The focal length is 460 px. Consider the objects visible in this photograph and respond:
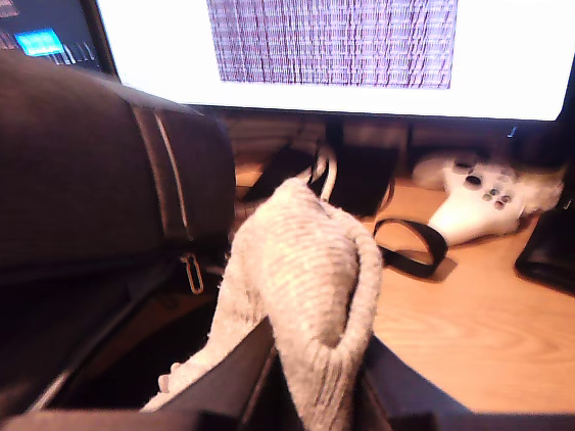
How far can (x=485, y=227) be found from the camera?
1.581ft

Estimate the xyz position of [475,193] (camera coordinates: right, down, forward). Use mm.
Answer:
(207, -24, 504)

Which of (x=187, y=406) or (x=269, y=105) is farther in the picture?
(x=269, y=105)

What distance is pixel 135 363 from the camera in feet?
1.262

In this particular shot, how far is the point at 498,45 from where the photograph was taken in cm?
43.2

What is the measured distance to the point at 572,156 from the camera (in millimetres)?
506

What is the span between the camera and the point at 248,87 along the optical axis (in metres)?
0.562

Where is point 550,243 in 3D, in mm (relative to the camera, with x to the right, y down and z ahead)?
(266, 28, 459)

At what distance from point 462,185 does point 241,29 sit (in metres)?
0.304

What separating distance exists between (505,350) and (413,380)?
358 millimetres

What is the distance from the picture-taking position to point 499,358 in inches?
15.26

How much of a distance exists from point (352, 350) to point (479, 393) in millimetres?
335

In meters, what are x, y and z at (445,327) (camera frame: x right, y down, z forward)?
(0.146, 0.103, 0.421)

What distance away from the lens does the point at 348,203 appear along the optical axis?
0.563m

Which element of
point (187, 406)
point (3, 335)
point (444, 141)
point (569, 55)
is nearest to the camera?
point (187, 406)

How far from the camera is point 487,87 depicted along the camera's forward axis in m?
0.456

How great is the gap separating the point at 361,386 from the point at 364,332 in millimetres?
11

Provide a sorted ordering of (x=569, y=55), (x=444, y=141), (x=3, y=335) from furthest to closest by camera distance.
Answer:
(x=444, y=141), (x=569, y=55), (x=3, y=335)

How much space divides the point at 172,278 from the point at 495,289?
0.311m

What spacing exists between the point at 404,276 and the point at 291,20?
11.65 inches

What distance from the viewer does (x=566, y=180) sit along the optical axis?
1.699ft

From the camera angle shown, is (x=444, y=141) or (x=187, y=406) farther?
(x=444, y=141)

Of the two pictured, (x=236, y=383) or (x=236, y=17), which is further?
(x=236, y=17)
